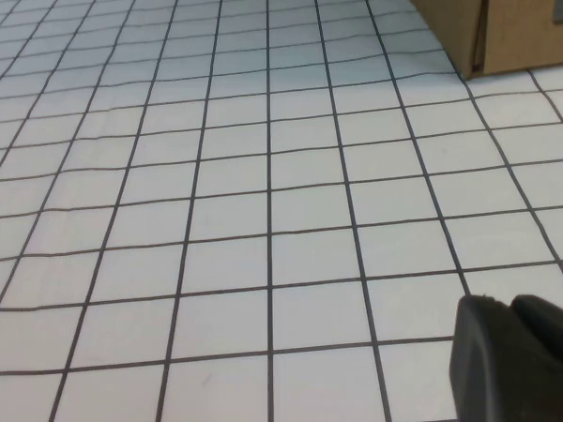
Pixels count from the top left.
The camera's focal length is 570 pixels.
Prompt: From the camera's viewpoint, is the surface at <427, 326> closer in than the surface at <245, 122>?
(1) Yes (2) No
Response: 1

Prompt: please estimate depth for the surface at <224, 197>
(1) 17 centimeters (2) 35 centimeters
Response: 2

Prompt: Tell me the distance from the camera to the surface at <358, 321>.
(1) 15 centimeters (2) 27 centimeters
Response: 2

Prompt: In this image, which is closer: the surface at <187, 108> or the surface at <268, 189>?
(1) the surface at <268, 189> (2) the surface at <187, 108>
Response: 1

